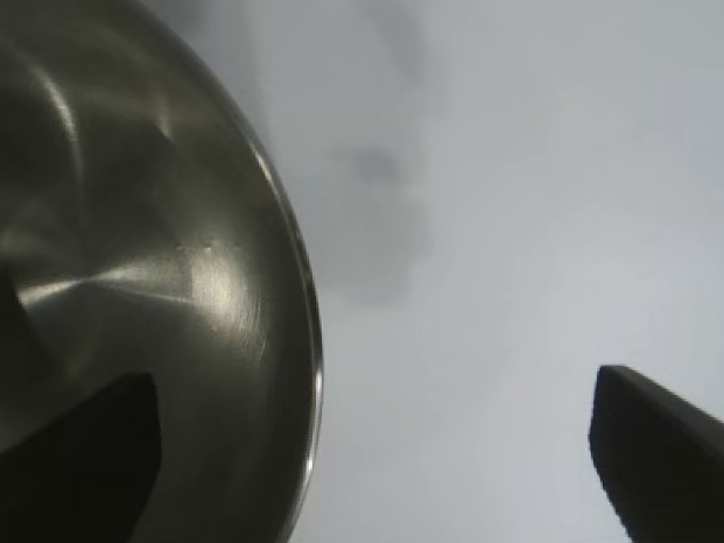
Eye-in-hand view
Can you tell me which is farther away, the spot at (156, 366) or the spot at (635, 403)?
spot at (156, 366)

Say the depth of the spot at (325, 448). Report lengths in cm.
24.6

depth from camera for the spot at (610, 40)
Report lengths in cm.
22.8

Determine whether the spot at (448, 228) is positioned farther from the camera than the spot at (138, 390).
yes

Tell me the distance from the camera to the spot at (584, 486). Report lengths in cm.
24.5

